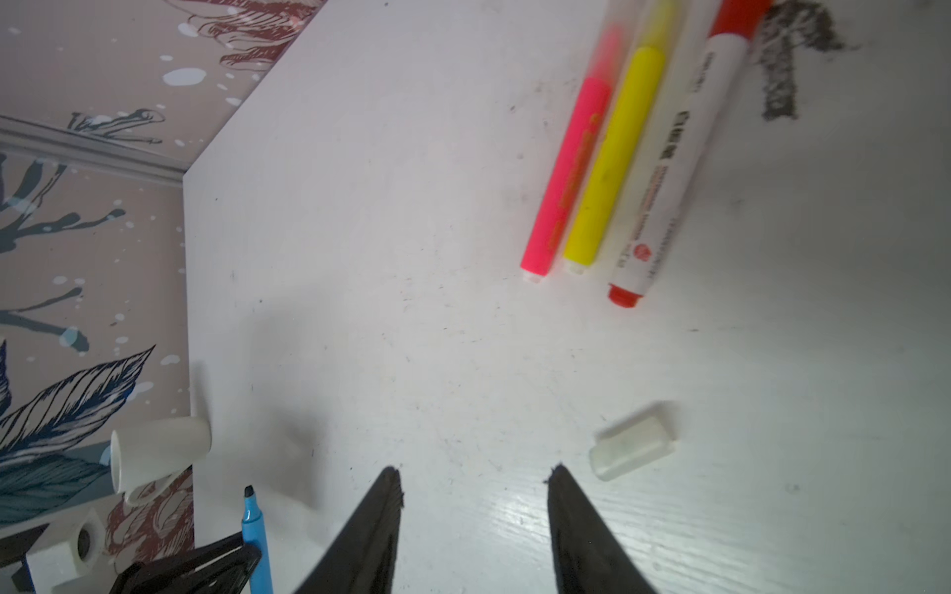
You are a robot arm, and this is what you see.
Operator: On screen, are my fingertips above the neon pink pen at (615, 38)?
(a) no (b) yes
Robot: a
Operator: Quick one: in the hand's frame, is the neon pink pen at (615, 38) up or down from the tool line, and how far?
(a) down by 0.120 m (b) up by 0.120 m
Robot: b
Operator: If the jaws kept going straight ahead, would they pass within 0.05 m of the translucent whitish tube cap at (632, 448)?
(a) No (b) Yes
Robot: a
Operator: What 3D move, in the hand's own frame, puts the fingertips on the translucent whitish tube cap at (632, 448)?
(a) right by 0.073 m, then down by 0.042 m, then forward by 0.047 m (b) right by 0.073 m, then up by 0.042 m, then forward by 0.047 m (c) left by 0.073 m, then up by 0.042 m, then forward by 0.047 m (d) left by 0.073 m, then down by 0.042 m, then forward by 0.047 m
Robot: a
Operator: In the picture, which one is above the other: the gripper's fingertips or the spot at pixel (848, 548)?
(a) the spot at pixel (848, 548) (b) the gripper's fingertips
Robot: b
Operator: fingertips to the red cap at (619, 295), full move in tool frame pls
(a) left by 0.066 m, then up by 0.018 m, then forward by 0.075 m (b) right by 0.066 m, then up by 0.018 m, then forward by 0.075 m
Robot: b
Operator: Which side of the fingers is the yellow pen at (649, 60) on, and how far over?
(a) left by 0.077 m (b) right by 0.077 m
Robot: b
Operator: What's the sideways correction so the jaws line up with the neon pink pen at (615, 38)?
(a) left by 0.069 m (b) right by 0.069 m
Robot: b
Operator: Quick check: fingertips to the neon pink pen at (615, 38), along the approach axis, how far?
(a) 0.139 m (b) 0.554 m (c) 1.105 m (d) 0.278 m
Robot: a
